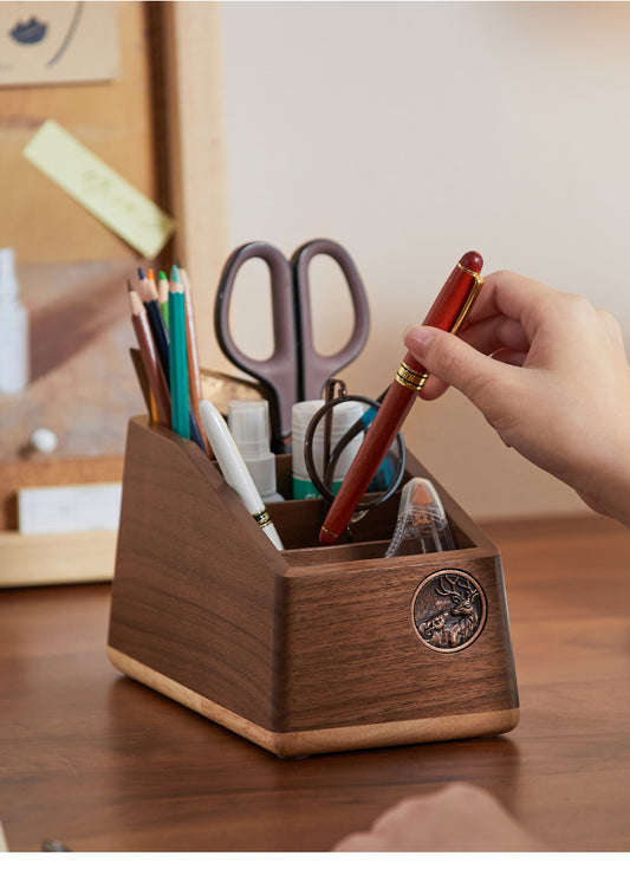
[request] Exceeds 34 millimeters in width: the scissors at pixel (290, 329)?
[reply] Yes
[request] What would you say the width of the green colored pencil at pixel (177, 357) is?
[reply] 8 millimeters
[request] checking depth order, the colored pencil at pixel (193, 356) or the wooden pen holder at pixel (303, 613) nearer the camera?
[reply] The wooden pen holder
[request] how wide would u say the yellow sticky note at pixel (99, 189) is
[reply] 27 millimeters
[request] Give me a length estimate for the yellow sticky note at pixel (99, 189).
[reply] 98 millimeters
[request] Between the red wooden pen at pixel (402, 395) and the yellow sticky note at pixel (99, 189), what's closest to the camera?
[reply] The red wooden pen
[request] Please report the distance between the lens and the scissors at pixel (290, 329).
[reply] 774 millimeters
